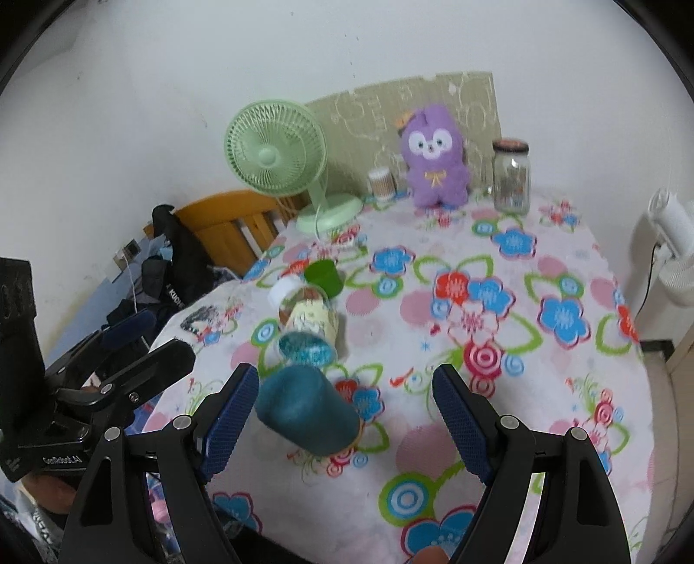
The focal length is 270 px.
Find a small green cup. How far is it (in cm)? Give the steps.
Location: (321, 273)
Edges: (316, 261), (331, 298)
Span in pixels = sqrt((331 - 316)^2 + (298 - 261)^2) = 40 px
Real span ≈ 6.4 cm
Depth = focal length * real span / span in pixels = 270 * 6.4 / 40 = 43.2 cm
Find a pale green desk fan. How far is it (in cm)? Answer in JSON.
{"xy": [276, 149], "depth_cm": 43.3}
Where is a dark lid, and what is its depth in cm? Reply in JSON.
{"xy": [504, 145], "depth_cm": 35.2}
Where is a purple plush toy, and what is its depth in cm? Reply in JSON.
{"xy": [432, 139], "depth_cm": 45.2}
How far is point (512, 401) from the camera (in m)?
0.22
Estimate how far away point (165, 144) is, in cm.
71.5
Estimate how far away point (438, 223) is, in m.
0.48
